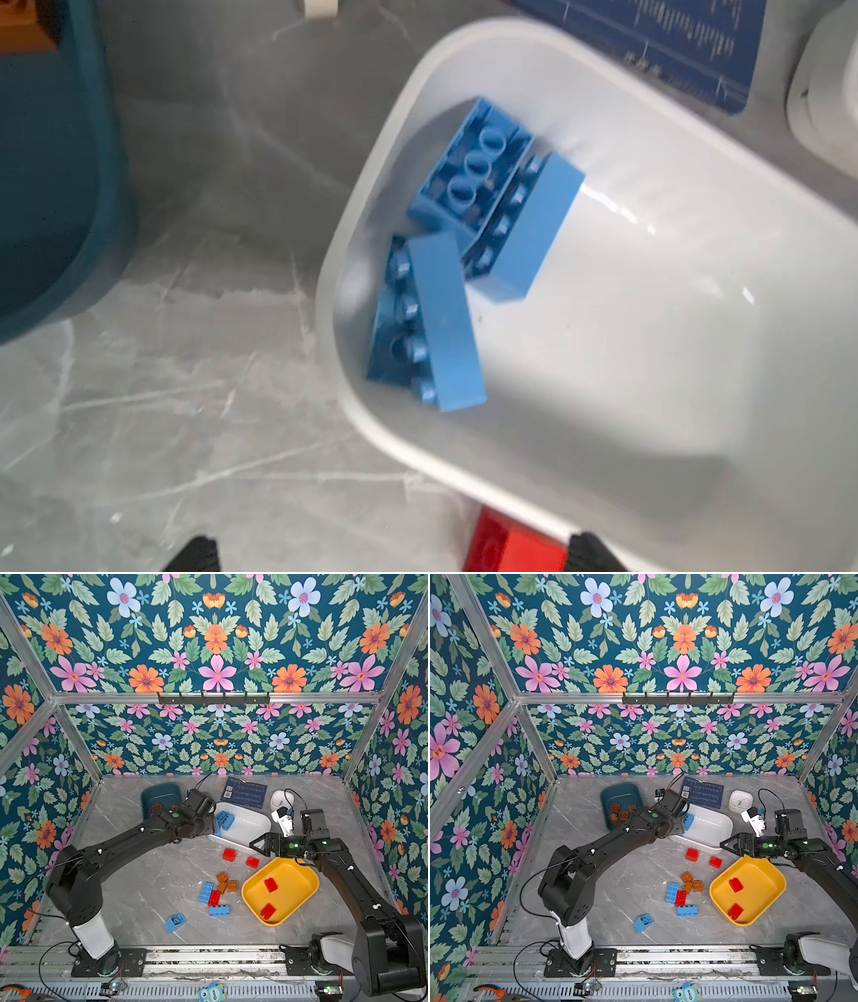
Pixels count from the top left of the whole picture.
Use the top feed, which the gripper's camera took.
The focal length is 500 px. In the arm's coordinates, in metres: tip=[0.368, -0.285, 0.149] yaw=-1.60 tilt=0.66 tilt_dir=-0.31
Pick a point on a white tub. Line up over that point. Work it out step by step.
White tub: pixel (830, 261)
Going straight down, the gripper lands at: (332, 451)
Error right in the picture ~ 0.228 m
Error up in the picture ~ 0.080 m
Picture right, in the arm's axes = (cos(yaw), sin(yaw)) = (cos(-1.60), sin(-1.60)) = (-0.029, -1.000)
Picture up, in the arm's axes = (-sin(yaw), cos(yaw)) = (1.000, -0.029)
Move = error right * picture right + error up * picture up = 0.228 * (-0.029, -1.000) + 0.080 * (1.000, -0.029) = (0.073, -0.230) m
New position = tip + move = (0.368, -0.285) + (0.073, -0.230) = (0.441, -0.515) m
Length of the move = sqrt(0.073**2 + (-0.230)**2) = 0.241 m
Lined up before the move (within 0.02 m)? 0.241 >= 0.02, so no
